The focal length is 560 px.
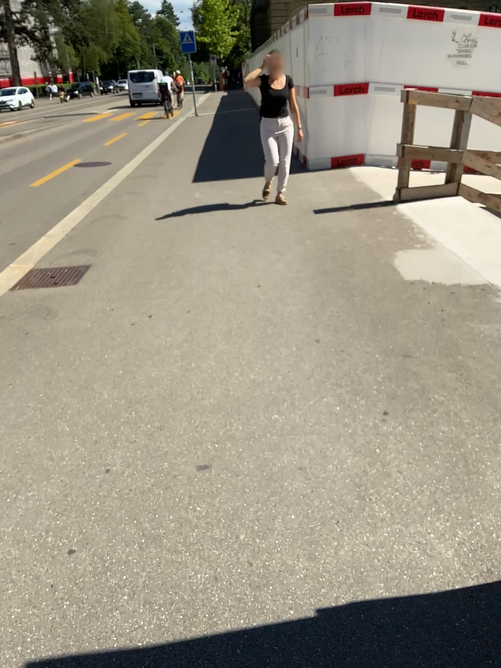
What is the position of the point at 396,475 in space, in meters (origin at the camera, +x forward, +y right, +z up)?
(2.07, 0.54, -0.53)

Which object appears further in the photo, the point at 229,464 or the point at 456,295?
the point at 456,295

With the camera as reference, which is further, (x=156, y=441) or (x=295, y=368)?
(x=295, y=368)

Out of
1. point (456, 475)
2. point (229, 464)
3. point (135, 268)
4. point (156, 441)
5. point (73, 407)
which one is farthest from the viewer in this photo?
point (135, 268)

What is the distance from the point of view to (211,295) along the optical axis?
154 inches

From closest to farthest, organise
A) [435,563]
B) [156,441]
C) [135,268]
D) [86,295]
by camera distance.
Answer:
[435,563], [156,441], [86,295], [135,268]

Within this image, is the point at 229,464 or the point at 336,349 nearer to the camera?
the point at 229,464

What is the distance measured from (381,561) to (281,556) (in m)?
0.31

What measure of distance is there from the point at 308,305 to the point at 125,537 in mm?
2088

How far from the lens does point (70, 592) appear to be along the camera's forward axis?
1.70 m

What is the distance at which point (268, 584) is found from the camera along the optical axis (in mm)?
1672

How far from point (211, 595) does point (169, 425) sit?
3.07ft

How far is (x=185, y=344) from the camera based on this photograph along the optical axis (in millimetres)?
3217

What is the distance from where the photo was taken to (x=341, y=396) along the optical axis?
259 cm

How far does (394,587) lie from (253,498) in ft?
1.90

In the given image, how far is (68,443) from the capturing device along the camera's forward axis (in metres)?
2.41

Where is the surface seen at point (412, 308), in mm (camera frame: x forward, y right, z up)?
(3430, 990, 149)

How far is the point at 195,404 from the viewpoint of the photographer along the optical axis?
2.62 metres

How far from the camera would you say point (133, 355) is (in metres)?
3.14

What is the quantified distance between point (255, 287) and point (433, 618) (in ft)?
8.91

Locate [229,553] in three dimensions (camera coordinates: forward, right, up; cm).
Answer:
(179, -7, -71)

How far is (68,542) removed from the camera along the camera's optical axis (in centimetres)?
189

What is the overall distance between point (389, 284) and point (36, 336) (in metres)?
2.34
